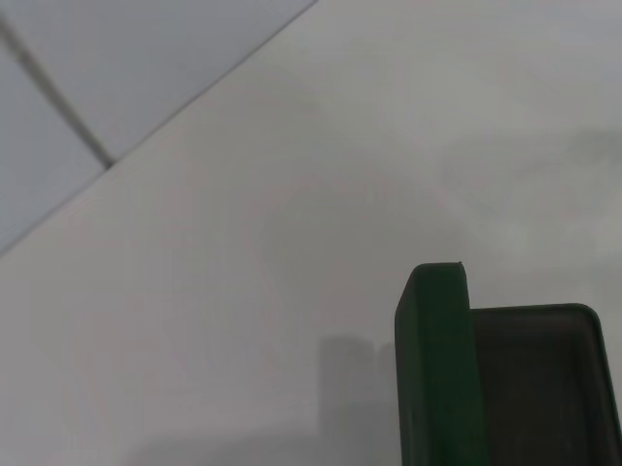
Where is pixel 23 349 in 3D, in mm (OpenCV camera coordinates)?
(-172, 70, 366)

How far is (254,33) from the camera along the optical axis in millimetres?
428

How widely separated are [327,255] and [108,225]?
0.150m

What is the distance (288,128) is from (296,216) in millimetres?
69

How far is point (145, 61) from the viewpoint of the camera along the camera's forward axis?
1.245 feet

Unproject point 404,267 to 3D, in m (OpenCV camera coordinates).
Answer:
(0.059, 0.018, 0.347)

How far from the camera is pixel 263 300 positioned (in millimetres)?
353

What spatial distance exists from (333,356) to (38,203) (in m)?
0.219

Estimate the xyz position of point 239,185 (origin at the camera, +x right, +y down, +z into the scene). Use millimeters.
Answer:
(-43, -34, 393)

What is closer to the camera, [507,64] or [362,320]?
[362,320]

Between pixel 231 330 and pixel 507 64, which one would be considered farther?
pixel 507 64

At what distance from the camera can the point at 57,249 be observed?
1.290ft

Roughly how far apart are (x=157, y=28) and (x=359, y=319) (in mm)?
218

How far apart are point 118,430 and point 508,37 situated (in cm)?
35.3

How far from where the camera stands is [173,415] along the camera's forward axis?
33.3cm

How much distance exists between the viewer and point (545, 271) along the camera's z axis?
0.330 meters

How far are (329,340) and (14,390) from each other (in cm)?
19.0

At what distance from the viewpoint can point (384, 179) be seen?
0.376 meters

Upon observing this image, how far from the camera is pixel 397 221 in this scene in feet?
1.182

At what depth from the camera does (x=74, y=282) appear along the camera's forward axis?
38.1cm
